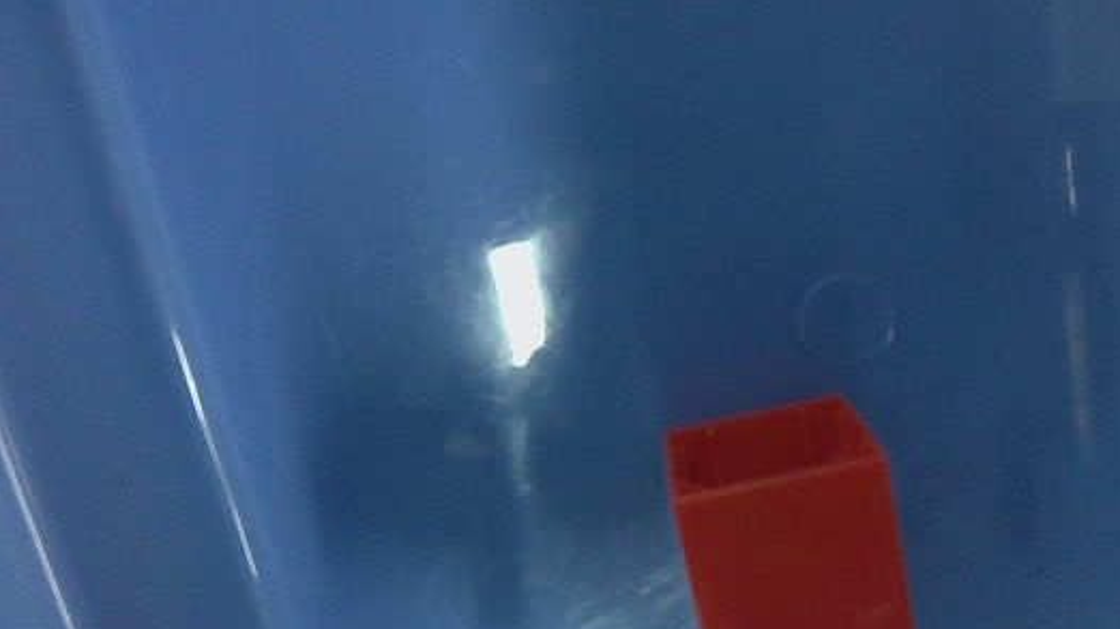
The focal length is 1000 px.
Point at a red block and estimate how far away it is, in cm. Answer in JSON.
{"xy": [792, 602], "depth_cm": 14.9}
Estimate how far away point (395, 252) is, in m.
0.177
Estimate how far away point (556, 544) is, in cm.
19.1
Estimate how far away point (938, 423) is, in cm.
18.6
